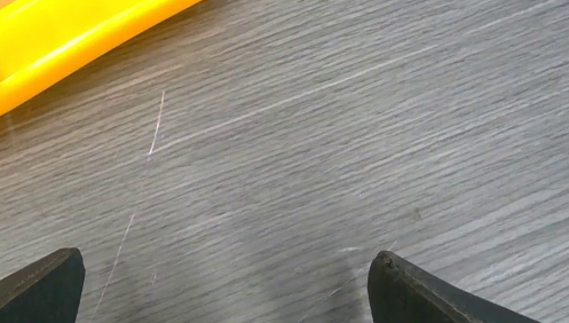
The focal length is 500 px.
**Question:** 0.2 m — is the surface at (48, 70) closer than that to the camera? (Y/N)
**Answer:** Y

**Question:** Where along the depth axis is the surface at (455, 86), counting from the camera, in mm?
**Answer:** 206 mm

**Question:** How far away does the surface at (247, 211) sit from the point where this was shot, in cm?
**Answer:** 18.1 cm

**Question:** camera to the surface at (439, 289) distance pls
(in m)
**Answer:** 0.110 m

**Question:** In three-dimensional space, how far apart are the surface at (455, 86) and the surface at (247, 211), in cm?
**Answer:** 9.6 cm

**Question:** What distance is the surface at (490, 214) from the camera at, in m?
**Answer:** 0.184 m

